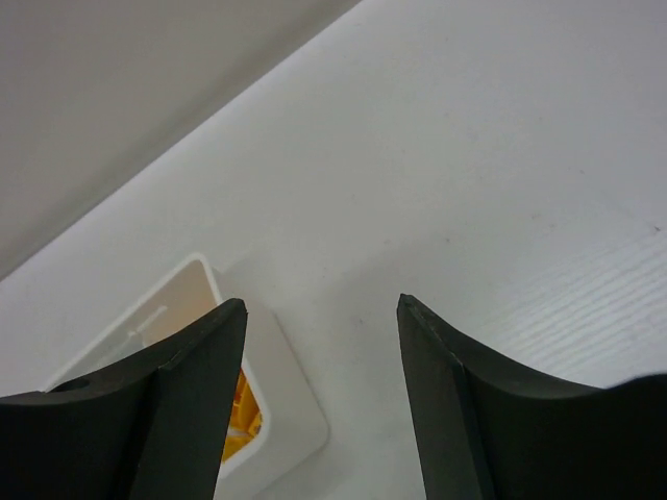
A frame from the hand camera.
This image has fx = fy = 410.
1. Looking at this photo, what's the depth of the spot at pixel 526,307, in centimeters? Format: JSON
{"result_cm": 26.4}
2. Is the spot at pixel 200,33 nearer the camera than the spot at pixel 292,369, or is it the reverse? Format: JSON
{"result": "spot at pixel 292,369"}
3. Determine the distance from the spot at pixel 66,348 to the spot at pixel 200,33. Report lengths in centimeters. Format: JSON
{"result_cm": 39.1}
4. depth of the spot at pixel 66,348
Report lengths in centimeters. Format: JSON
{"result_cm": 46.7}
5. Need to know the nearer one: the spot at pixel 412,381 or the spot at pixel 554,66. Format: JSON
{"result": "spot at pixel 412,381"}
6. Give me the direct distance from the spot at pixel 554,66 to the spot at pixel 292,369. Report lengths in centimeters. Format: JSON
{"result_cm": 31.4}
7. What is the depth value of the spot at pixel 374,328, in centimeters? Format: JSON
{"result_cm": 30.3}
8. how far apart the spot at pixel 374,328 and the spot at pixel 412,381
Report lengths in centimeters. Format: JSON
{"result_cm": 17.6}
